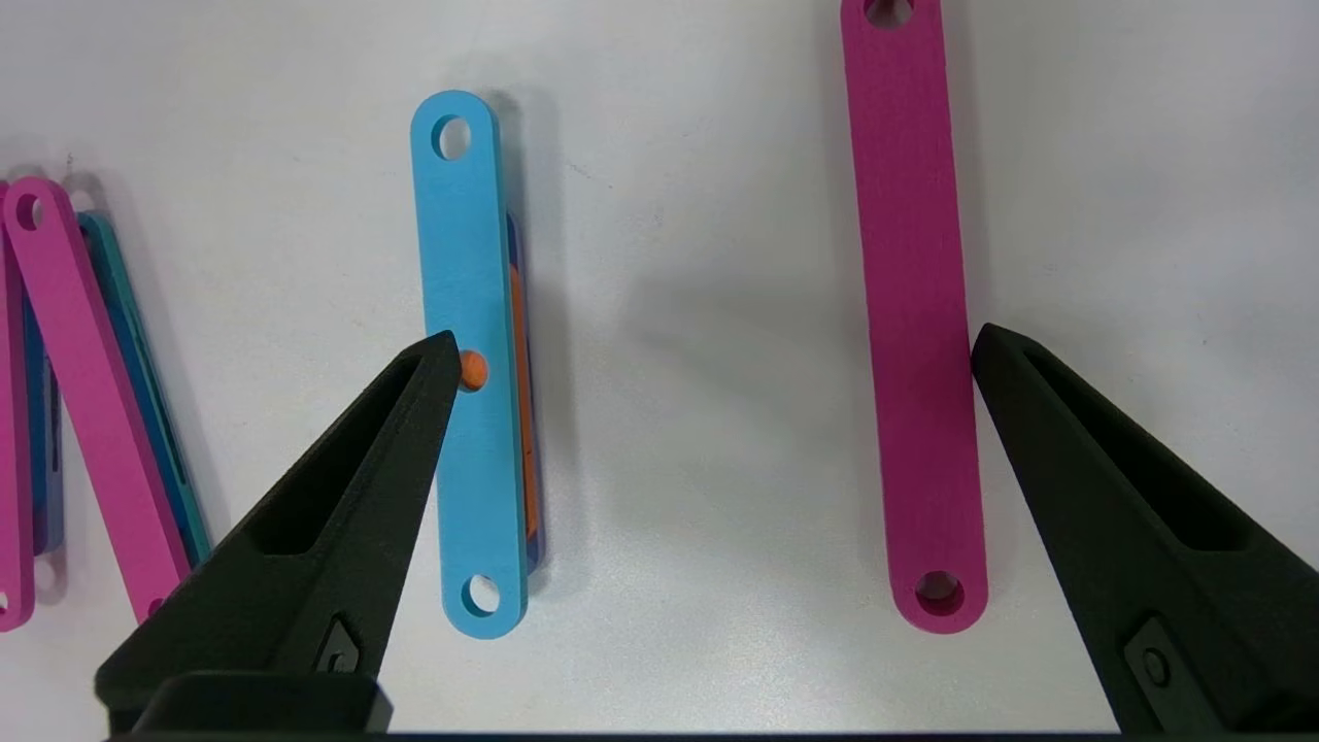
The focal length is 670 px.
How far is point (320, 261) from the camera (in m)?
0.168
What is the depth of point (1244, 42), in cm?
11.7
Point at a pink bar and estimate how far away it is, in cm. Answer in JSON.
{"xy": [890, 55], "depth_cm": 12.5}
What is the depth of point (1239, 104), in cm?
11.8
